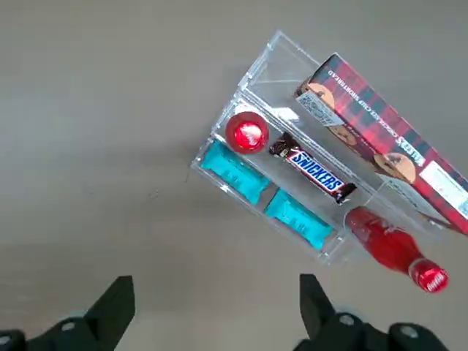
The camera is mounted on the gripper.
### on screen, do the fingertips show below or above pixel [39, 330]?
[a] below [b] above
[b]

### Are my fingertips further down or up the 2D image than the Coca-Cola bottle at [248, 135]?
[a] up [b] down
[b]

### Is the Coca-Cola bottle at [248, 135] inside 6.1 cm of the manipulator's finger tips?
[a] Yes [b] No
[b]

